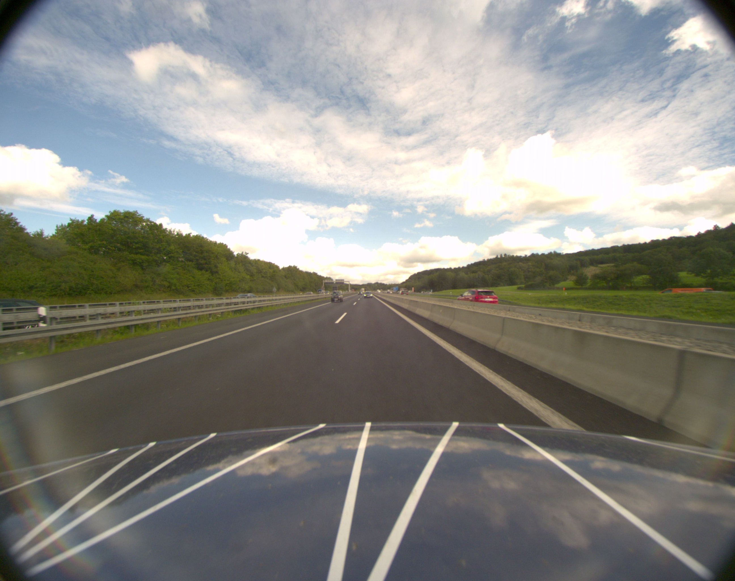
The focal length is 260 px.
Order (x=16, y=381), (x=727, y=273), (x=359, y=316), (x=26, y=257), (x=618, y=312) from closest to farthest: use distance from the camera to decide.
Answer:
1. (x=16, y=381)
2. (x=359, y=316)
3. (x=618, y=312)
4. (x=26, y=257)
5. (x=727, y=273)

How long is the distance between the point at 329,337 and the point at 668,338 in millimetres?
8498

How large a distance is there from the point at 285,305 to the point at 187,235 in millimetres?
36196

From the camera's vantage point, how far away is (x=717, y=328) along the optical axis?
1162 cm

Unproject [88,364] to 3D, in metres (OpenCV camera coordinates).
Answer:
(-7.05, 1.78, 6.48)

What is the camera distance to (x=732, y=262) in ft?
209

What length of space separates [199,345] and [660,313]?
97.1 feet

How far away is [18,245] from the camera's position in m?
28.2

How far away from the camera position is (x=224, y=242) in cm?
6594

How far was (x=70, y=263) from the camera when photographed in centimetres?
2923

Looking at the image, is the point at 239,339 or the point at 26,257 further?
the point at 26,257

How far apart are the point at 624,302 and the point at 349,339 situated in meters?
28.4

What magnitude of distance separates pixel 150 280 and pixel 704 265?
122789mm

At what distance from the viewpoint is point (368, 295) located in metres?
57.0

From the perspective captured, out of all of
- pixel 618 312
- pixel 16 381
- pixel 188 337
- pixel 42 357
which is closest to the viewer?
pixel 16 381

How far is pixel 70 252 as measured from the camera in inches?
1271

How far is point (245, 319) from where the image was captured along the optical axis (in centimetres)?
1700

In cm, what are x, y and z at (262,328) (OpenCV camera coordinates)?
(-496, 166, 1206)

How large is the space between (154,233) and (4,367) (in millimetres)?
45410

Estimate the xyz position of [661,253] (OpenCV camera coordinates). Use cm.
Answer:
(8136, -1109, 7179)

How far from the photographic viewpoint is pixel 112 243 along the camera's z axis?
40204 millimetres

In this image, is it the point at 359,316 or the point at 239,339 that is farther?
the point at 359,316

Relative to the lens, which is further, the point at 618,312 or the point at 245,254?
the point at 245,254
